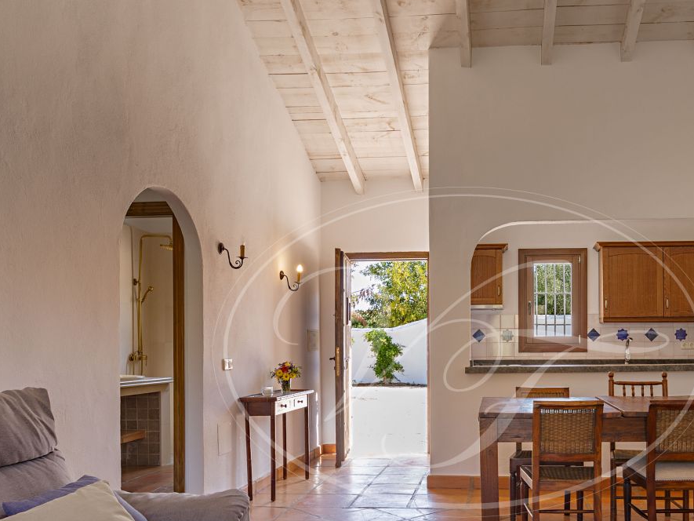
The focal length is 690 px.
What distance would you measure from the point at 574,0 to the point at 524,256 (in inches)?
91.7

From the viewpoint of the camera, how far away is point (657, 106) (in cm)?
529

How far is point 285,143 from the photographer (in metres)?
6.81

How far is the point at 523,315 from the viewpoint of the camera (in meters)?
6.57

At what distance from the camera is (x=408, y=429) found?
28.1ft

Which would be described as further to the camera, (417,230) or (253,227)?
(417,230)

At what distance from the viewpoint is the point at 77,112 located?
354 cm

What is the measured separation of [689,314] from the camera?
19.2ft

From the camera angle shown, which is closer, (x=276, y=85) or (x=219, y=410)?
(x=219, y=410)

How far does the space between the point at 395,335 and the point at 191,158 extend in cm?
617

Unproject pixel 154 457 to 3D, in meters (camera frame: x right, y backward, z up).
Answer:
(-1.75, -6.60, -1.86)

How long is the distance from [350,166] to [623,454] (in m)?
4.35

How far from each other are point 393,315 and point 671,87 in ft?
20.0

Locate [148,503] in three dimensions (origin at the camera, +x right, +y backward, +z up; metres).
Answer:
(-0.74, -2.66, -0.93)

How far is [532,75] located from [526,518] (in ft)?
11.3

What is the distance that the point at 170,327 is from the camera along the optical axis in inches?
293

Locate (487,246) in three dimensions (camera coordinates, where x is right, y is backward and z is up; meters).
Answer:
(1.37, -6.53, 0.12)

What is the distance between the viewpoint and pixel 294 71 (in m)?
6.39

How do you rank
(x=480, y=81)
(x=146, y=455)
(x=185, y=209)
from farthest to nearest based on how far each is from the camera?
(x=146, y=455) > (x=480, y=81) > (x=185, y=209)

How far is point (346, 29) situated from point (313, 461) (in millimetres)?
3970

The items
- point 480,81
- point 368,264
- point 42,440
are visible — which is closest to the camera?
point 42,440

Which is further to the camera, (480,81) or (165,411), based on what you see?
(165,411)

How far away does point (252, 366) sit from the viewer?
19.1 feet
